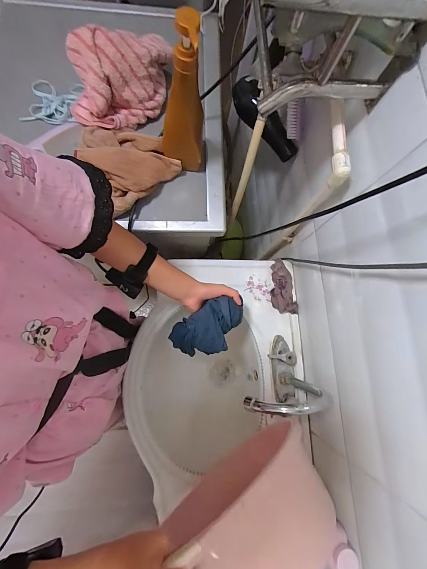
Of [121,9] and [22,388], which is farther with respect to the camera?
[121,9]

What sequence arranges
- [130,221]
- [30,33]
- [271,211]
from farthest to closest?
[271,211], [30,33], [130,221]

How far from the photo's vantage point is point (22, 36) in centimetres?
67.0

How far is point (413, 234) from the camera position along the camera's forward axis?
34.2 cm

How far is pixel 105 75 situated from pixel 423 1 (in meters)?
0.508

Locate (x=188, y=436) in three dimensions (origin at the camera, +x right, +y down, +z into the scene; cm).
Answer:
(-6.2, 37.0, 67.3)

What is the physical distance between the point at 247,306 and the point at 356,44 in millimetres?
556

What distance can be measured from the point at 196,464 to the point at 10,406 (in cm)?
51.1

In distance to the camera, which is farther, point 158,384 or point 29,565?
point 158,384

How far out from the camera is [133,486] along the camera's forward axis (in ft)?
2.747

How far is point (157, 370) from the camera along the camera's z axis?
0.676 metres

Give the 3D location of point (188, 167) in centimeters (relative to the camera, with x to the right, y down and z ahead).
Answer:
(-5.9, -27.5, 60.1)

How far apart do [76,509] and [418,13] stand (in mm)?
1204

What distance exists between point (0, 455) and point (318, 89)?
1.901ft

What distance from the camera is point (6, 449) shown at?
0.273m

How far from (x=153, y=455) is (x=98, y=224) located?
55.4 cm

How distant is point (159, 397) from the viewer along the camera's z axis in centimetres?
66.6

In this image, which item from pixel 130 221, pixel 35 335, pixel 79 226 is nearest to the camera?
pixel 35 335

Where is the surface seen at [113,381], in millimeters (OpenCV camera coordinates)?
(-185, 175, 496)

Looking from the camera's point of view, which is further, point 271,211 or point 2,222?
point 271,211

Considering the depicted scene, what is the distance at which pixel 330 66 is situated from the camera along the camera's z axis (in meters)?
0.342

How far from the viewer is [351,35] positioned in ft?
1.004

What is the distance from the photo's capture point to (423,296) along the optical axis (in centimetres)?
55.7
